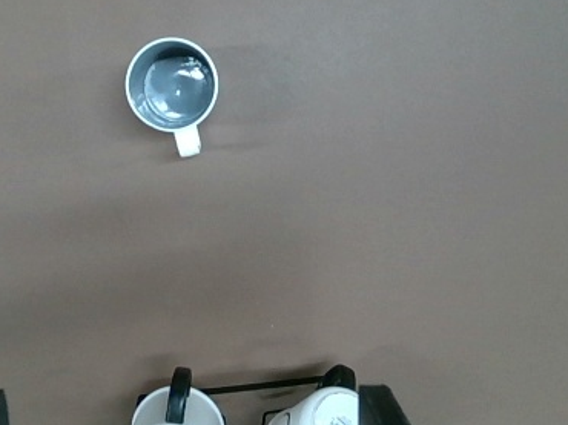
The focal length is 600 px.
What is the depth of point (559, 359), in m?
0.646
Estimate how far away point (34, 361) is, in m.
0.653
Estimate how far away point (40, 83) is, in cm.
61.9
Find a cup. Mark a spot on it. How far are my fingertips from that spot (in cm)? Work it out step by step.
Where the fingertips would meet: at (184, 398), depth ~ 16.4 cm
Cup: at (169, 83), depth ~ 60.4 cm
Forward = object depth - fingertip depth = 60.4 - 16.4 = 44.0 cm
Right of the fingertips ~ -4.4 cm
Down from the fingertips ~ -16.0 cm
Distance = sqrt(forward**2 + right**2 + down**2) = sqrt(44.0**2 + (-4.4)**2 + (-16.0)**2) = 47.0 cm
